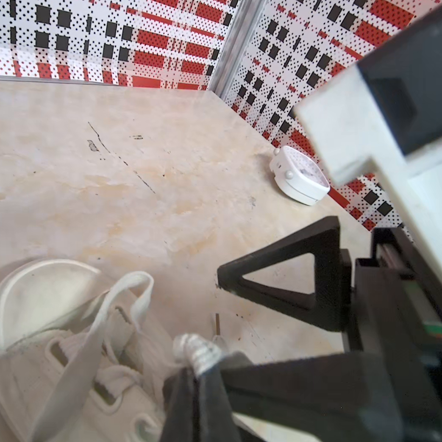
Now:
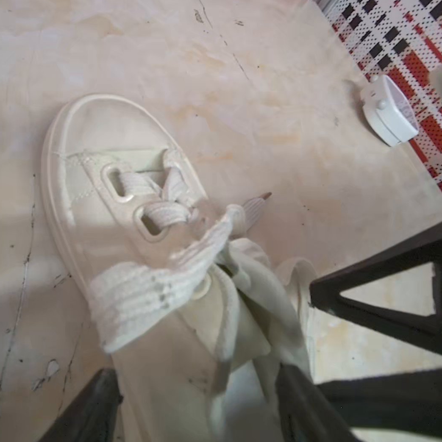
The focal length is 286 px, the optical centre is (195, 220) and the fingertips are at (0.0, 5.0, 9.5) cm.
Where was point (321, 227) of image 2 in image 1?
[259, 331]
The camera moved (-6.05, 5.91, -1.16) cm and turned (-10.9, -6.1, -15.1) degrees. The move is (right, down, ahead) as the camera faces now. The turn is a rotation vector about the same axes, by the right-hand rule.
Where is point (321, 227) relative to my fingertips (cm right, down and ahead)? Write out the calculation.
In image 1: (259, 331)
Lens distortion: small, but non-square pixels can throw off triangulation
Depth by eye ≈ 29.6 cm
Right of the camera = (x - centre x) · depth / focal length = (321 - 195) · 29.6 / 286 = 13.0 cm
Down from the camera = (y - centre y) · depth / focal length = (227 - 220) · 29.6 / 286 = 0.7 cm
From the fingertips = (right, down, depth) - fingertips = (13.0, 0.7, 29.6) - (0.0, 5.0, 9.5) = (13.0, -4.3, 20.1) cm
Would closing now pinch that exact spot? no
